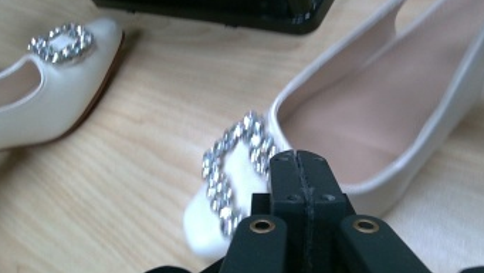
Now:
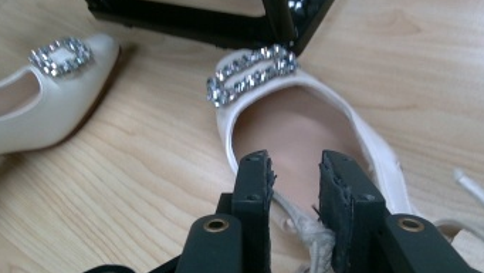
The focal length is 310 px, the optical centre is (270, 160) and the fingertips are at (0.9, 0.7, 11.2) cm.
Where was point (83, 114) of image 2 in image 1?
[87, 104]
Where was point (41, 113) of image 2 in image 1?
[43, 102]
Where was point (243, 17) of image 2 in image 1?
out of view
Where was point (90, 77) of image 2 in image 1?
[93, 64]
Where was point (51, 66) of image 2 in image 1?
[51, 52]
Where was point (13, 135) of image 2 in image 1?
[15, 128]
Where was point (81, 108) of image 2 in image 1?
[85, 98]
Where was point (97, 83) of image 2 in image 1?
[100, 71]
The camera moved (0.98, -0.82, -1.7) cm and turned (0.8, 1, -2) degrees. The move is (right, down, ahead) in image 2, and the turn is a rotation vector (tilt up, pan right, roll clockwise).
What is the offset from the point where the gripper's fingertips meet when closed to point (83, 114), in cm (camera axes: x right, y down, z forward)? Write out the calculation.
Match in image 1: (87, 104)
Lens distortion: small
With the camera's turn undone = (87, 104) rotated by (-0.8, -1, 2) degrees = (82, 101)
Shift in y = 101 − 114 = -13 px
Pixels from centre = 101 − 160 = -59 px
Depth = (focal length × move down − pixels from centre × move ahead) / shift = (310 × (-0.82) − (-59) × (-1.7)) / (-13) = (-254.2 − 100.3) / (-13) = -354.5 / (-13) = 27.3 cm
Right of the camera ≈ -16.7 cm
Down from the camera ≈ -4.1 cm
From the fingertips = (right, down, depth) − fingertips = (-16.7, -4.1, 27.3) − (0.9, 0.7, 11.2) = (-17.6, -4.8, 16.1) cm
Between the fingers? no
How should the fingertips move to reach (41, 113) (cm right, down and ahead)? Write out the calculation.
Match in image 1: (43, 102)
Lens distortion: small
With the camera's turn undone = (43, 102) rotated by (-0.8, -1, 2) degrees = (37, 98)
Shift in y = 98 − 113 = -15 px
Pixels from centre = 98 − 160 = -62 px
Depth = (focal length × move down − pixels from centre × move ahead) / shift = (310 × (-0.82) − (-62) × (-1.7)) / (-15) = (-254.2 − 105.4) / (-15) = -359.6 / (-15) = 24.0 cm
Right of the camera ≈ -17.9 cm
Down from the camera ≈ -3.7 cm
From the fingertips = (right, down, depth) − fingertips = (-17.9, -3.7, 24.0) − (0.9, 0.7, 11.2) = (-18.8, -4.4, 12.8) cm
Between the fingers? no
